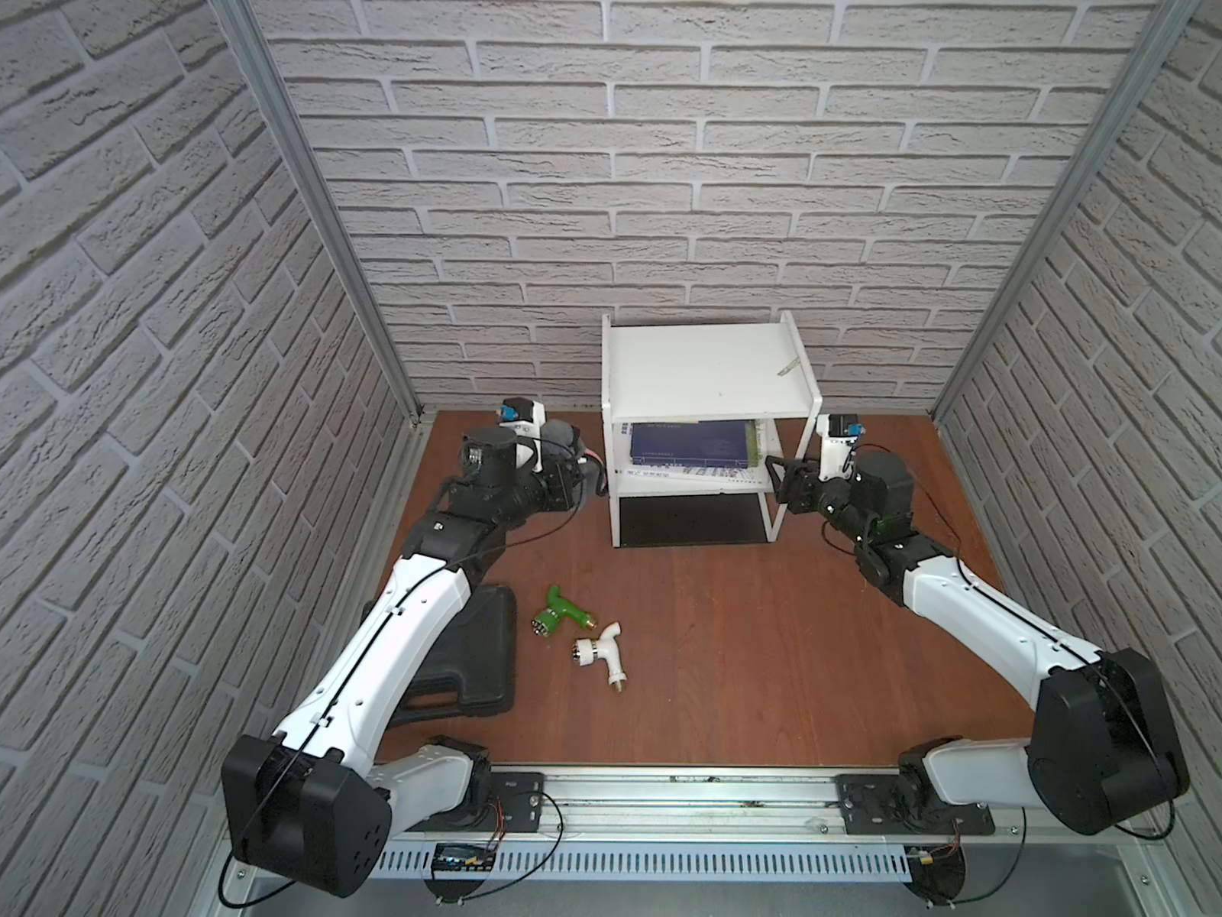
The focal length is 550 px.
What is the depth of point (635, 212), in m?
0.924
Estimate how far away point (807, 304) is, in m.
1.062
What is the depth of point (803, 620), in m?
0.927
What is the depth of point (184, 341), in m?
0.643
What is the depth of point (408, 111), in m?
0.808
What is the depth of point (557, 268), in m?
1.002
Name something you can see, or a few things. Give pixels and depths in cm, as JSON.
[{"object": "white toy drill", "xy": [606, 647], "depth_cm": 87.1}, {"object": "green toy drill", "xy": [558, 607], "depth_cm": 92.3}, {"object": "aluminium base rail", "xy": [663, 809], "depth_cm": 76.1}, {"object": "aluminium corner post", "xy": [240, 21], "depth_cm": 70.3}, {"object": "dark blue book", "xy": [696, 445], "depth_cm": 89.6}]
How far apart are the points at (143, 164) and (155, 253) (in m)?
0.090
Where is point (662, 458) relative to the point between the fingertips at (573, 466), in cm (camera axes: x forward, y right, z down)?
9.2, 12.8, -1.3
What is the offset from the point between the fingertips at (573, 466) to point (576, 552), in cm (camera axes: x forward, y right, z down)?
21.6, -2.5, 15.7
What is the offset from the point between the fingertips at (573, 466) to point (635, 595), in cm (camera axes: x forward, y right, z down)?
17.1, 8.3, 22.3
